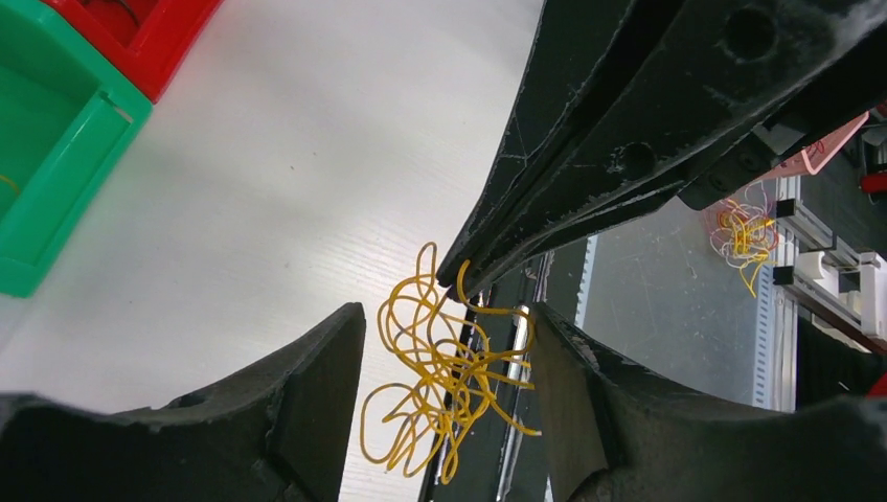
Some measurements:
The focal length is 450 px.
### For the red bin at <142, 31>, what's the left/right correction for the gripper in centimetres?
16.5cm left

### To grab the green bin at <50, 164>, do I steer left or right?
left

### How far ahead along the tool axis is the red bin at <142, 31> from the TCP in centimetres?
16.8cm

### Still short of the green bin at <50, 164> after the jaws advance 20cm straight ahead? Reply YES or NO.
NO

